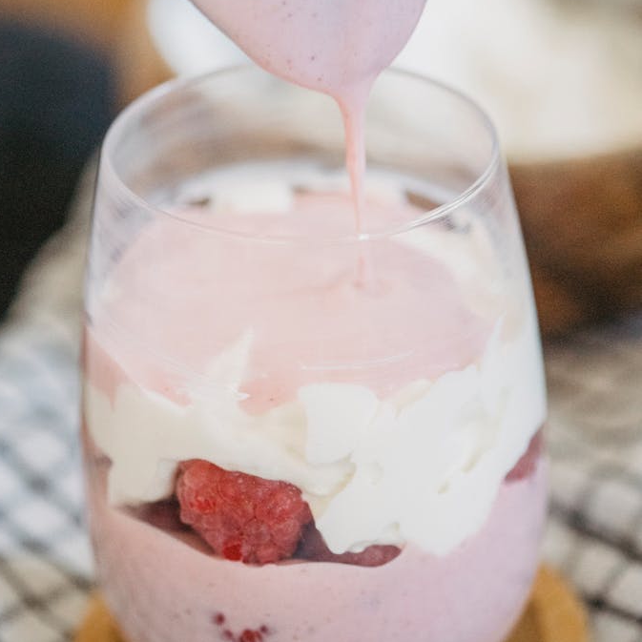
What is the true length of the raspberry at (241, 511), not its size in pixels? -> 2.2 cm.
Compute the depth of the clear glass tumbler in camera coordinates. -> 33.2 cm.
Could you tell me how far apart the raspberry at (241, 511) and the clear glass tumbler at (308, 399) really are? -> 2.2 cm.
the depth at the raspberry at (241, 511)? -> 33.6 cm.
